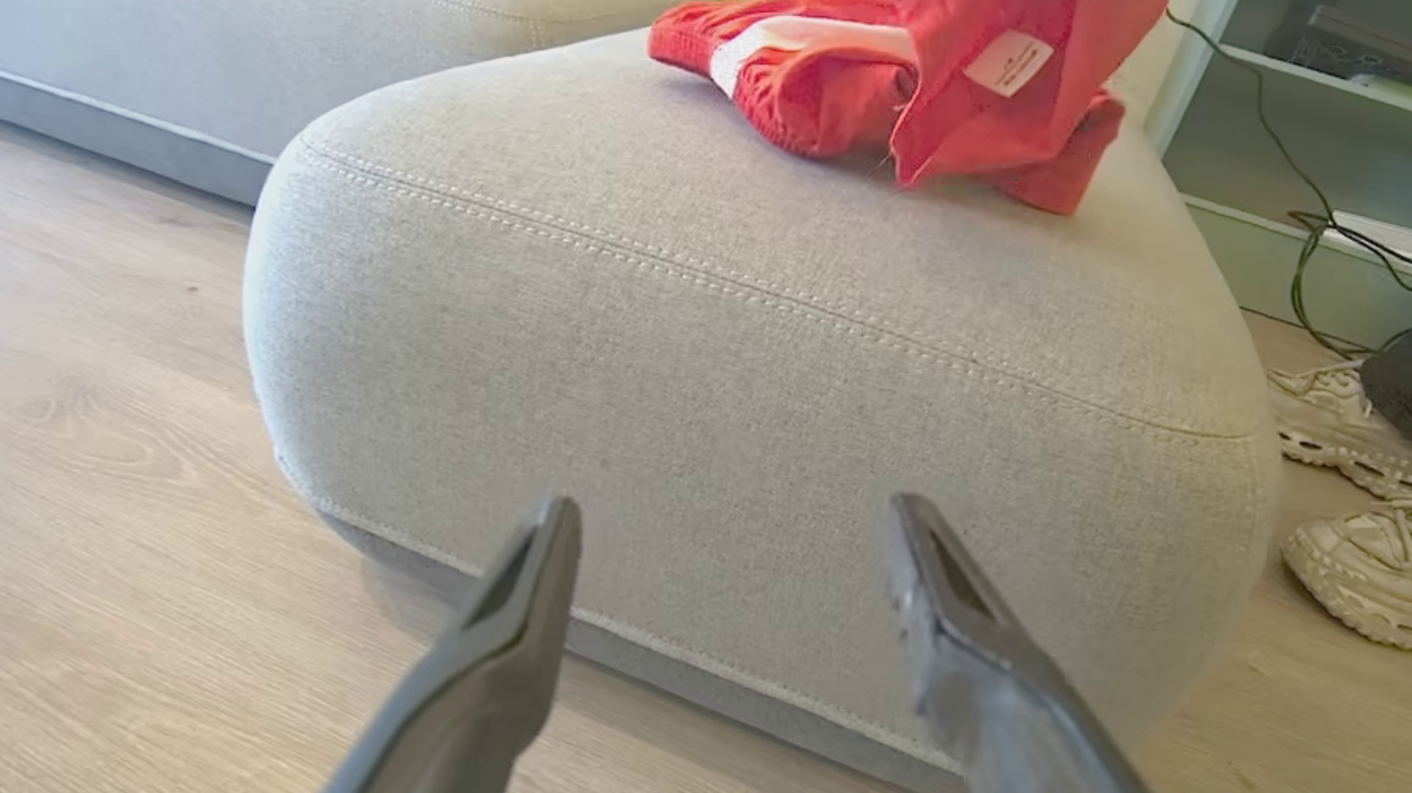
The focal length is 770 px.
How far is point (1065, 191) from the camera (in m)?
0.403
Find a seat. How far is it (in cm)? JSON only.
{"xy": [732, 303], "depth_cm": 35.4}
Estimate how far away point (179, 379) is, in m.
0.715
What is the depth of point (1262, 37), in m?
1.277
